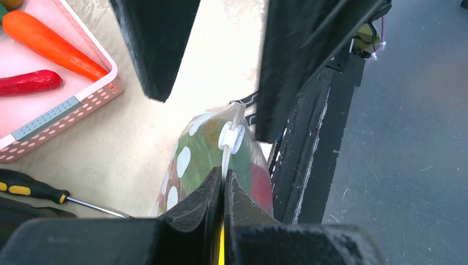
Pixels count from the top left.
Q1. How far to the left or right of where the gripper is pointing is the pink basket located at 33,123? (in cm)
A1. left: 23.7 centimeters

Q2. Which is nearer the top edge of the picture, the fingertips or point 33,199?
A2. the fingertips

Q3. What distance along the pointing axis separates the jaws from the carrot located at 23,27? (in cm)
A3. 25.8 centimeters

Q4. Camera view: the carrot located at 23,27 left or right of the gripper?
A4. left

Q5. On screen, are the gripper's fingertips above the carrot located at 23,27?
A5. no

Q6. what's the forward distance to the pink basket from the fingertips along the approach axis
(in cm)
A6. 11.6 centimeters

